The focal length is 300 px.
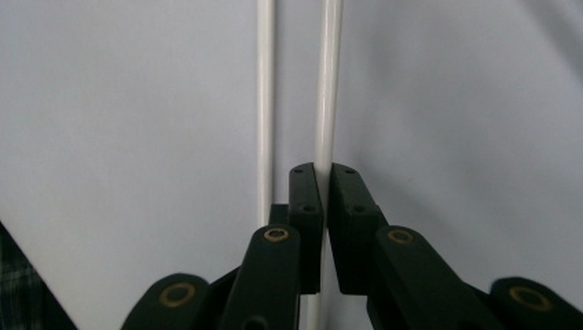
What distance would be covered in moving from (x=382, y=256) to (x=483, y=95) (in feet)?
0.275

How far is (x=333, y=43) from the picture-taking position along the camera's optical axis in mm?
90

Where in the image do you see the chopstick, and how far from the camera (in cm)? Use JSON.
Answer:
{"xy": [327, 103], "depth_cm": 10.0}

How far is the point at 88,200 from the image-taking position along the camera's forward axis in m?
0.133

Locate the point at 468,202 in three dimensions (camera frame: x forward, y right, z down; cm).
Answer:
(11.2, 6.7, 1.4)

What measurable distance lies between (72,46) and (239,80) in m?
0.080

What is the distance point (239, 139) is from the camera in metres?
0.123

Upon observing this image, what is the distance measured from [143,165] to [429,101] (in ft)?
0.395

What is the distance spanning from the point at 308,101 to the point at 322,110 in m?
0.018

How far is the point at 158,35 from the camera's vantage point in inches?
5.03

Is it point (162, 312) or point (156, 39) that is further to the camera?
point (156, 39)

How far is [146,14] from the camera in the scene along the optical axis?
0.128 meters

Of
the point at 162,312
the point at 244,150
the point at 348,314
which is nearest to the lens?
the point at 162,312

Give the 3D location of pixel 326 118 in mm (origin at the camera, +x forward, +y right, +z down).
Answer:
(105, 12, -16)

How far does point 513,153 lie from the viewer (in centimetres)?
11.0

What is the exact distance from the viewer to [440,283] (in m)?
0.053

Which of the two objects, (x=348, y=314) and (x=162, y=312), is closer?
(x=162, y=312)

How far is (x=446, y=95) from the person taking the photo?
0.113m
